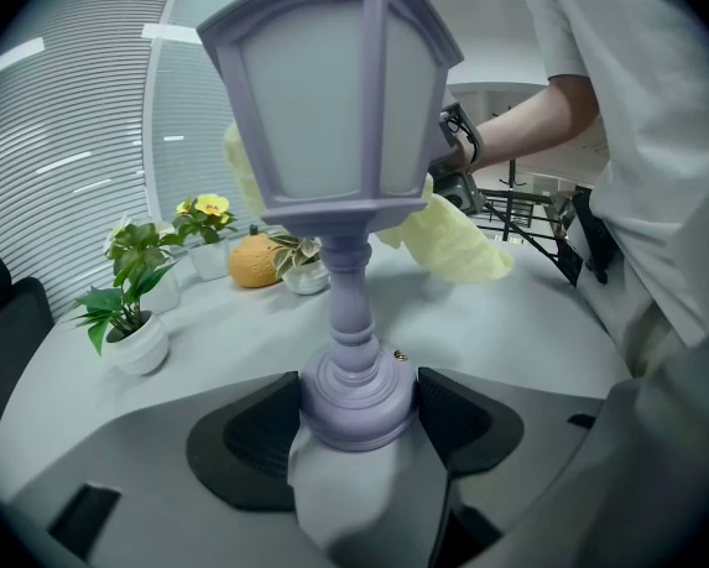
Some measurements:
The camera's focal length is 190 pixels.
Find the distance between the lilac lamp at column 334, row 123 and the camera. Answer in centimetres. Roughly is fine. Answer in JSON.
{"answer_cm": 3}

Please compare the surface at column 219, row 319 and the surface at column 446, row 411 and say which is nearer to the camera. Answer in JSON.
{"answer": "surface at column 446, row 411"}

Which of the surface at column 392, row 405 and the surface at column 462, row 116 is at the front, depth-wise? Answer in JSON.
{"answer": "surface at column 392, row 405"}

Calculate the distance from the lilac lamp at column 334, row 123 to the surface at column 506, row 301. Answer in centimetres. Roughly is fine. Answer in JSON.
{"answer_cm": 25}

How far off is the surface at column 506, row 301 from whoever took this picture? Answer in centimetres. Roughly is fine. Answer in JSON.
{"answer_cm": 18}

